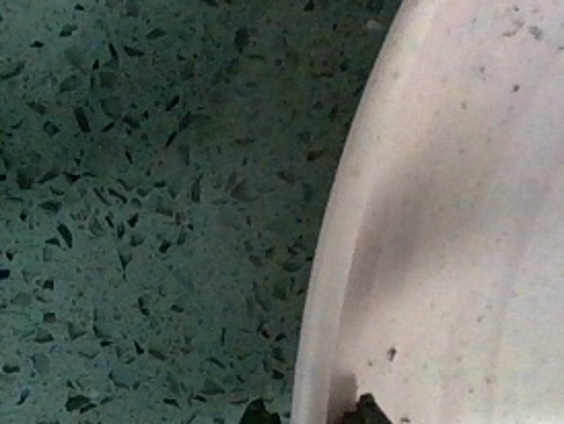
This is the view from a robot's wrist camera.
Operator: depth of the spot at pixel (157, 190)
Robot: about 10.5 cm
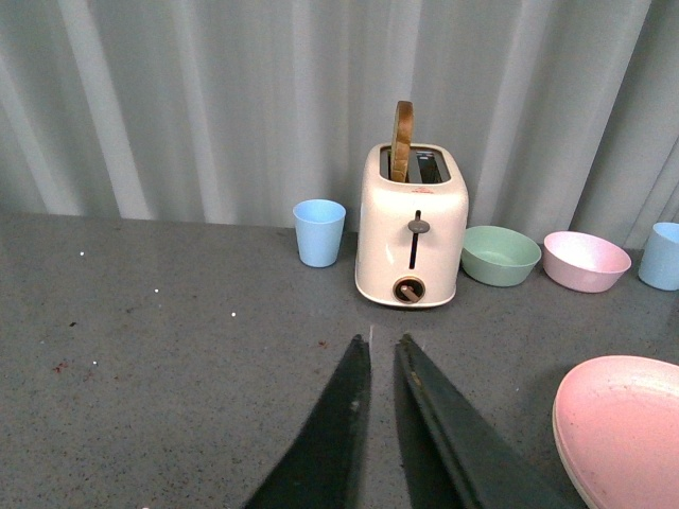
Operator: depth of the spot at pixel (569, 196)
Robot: about 66.5 cm
